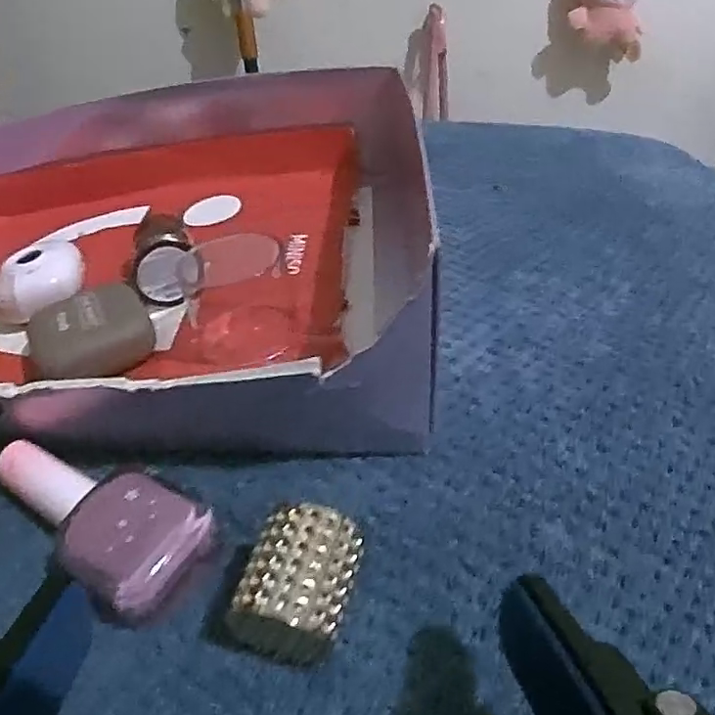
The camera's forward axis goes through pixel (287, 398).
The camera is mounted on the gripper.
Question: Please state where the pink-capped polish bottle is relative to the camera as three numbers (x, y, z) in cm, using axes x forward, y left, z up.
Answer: (14.3, 4.0, -2.9)

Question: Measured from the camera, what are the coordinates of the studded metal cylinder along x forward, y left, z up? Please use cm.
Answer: (12.0, 0.1, -3.9)

